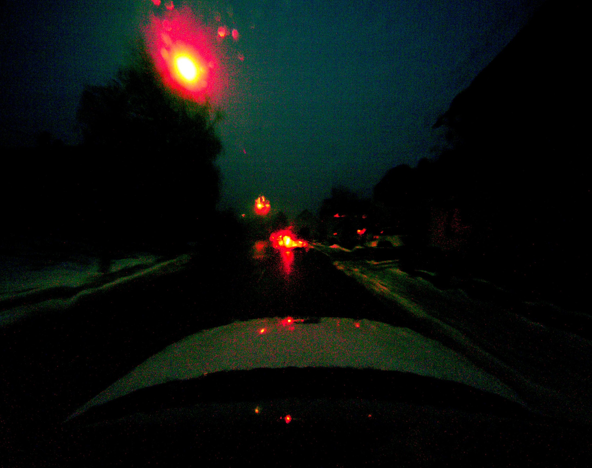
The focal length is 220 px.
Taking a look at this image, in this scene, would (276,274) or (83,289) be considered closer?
(83,289)

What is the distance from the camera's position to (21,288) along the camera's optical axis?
5.28 m

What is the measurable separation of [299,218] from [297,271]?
6489 centimetres

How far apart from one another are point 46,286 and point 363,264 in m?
11.1

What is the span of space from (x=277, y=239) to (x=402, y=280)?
29208mm

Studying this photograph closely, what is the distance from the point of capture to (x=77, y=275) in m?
6.97

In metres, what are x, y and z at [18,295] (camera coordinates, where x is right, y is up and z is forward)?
(-6.39, -1.41, 5.03)

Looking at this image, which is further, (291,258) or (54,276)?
(291,258)

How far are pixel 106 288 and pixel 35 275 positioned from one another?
8.55ft

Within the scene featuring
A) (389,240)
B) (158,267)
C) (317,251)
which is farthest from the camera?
(317,251)

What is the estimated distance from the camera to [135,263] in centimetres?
995

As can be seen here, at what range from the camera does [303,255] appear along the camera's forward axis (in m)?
15.3

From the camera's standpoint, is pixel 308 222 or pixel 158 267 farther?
pixel 308 222

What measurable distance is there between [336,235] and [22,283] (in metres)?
38.9

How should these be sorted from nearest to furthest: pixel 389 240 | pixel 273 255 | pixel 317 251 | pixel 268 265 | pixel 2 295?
1. pixel 2 295
2. pixel 268 265
3. pixel 389 240
4. pixel 273 255
5. pixel 317 251

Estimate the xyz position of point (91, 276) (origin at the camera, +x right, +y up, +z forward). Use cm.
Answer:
(-676, -140, 716)

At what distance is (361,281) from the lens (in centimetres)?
676

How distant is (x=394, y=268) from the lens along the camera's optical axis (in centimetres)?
909

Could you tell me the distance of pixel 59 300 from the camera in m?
4.76

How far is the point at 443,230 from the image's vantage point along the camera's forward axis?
11.8 m

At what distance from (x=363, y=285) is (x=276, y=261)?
6.74 meters

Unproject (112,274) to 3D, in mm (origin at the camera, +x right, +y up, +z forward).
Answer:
(-6678, -1453, 7892)

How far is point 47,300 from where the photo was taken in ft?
16.1
